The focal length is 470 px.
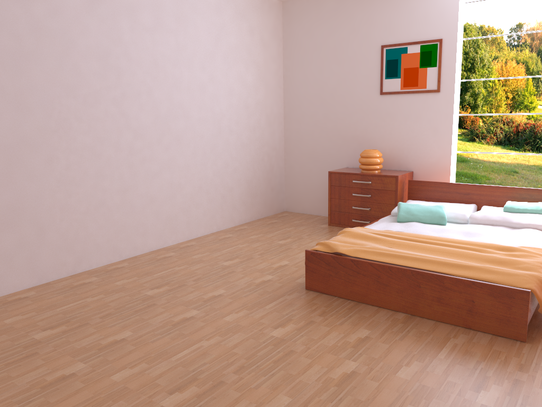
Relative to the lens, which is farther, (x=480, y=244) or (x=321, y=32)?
(x=321, y=32)

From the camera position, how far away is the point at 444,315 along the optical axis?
2.81m

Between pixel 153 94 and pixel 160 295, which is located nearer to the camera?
pixel 160 295

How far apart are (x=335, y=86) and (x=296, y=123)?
27.2 inches

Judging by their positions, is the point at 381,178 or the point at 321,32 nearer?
the point at 381,178

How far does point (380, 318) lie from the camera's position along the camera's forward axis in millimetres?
2896

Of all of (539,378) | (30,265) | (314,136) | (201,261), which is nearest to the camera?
(539,378)

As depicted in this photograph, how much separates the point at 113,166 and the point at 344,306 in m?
2.29

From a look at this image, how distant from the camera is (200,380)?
88.9 inches

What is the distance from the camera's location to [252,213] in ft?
18.5

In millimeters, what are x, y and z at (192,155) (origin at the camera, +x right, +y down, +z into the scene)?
(-797, -491, 4757)

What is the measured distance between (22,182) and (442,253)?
3.00m

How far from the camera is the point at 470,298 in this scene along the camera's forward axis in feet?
8.86

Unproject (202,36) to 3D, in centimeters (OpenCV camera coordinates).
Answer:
(-68, -168, 472)

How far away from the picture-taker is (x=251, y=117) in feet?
17.9

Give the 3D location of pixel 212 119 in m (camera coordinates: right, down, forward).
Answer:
(-0.62, -0.88, 4.94)

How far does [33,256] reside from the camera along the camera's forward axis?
3.55m

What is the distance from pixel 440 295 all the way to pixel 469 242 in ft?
2.17

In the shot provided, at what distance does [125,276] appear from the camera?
376 centimetres

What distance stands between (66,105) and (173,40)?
4.20ft

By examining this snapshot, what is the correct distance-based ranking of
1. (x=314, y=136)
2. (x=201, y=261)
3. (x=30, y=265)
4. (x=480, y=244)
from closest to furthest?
(x=480, y=244)
(x=30, y=265)
(x=201, y=261)
(x=314, y=136)

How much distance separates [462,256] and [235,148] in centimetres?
294

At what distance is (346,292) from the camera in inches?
126
